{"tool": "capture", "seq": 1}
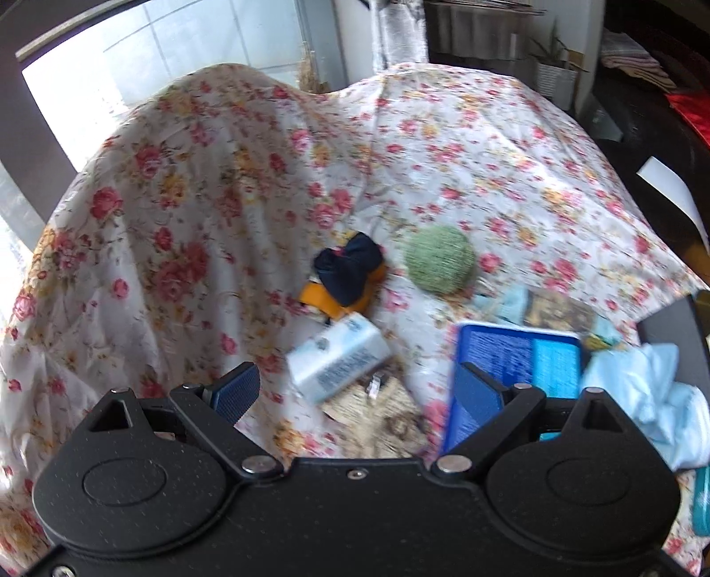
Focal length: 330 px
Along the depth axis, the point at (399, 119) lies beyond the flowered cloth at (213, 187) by 0.205 metres.
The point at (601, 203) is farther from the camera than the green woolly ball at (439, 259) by 0.067 metres.
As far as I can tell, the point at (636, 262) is 0.267 metres from the camera.
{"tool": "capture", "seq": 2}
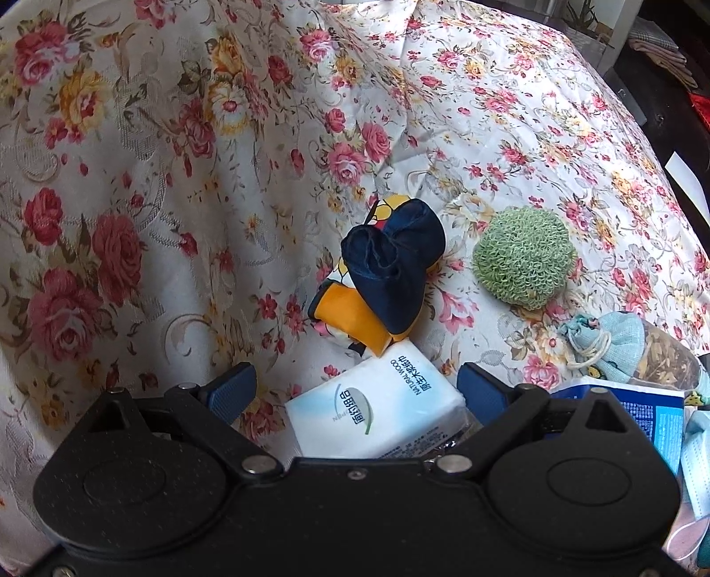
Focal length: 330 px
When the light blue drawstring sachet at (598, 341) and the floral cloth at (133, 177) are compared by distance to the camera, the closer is the floral cloth.
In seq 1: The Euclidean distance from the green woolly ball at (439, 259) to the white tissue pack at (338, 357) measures 0.115 metres.
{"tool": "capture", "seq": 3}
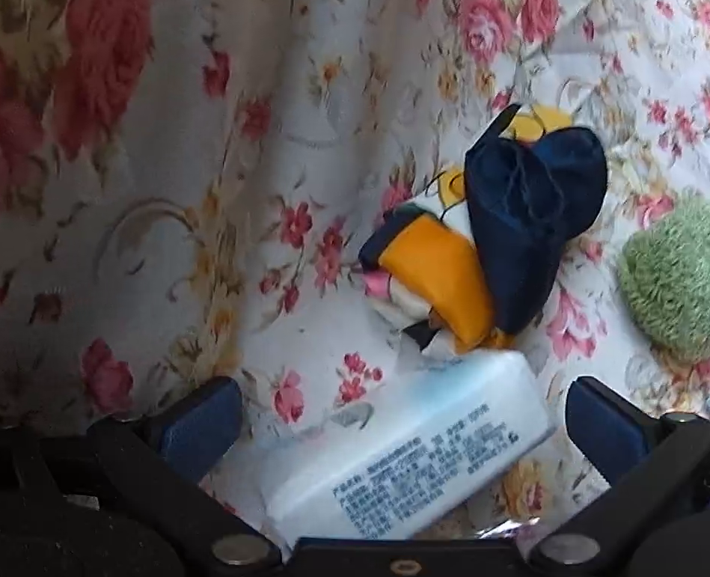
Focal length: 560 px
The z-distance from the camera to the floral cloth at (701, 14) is 0.251 metres.
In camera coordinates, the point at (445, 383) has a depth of 0.135 metres.
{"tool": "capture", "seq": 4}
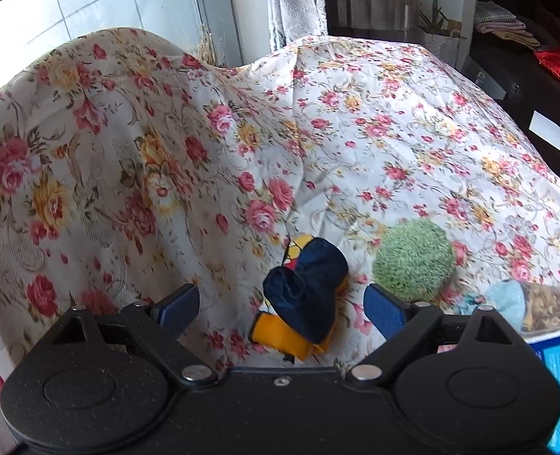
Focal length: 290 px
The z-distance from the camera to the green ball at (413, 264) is 0.173 metres.
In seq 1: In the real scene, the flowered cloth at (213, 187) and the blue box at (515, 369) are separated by 0.260 metres, point to point.
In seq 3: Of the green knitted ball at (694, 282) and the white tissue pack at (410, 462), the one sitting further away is the green knitted ball.
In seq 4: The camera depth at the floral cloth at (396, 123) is 0.327 metres.
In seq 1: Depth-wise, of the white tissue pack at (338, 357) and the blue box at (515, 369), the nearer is the blue box.
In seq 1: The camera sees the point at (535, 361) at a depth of 0.190 metres.
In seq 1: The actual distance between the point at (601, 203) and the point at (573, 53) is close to 0.804 metres.
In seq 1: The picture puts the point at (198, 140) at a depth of 0.234 metres.
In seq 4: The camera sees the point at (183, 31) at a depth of 0.886 metres.
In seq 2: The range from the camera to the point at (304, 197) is 0.175 metres.
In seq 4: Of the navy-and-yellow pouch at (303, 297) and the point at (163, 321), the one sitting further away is the navy-and-yellow pouch at (303, 297).
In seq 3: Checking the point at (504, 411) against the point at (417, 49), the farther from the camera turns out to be the point at (417, 49).
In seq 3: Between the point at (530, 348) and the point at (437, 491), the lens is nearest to the point at (437, 491).
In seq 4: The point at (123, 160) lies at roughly 0.145 metres from the camera.
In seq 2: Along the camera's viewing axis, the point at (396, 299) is 0.144 metres out.
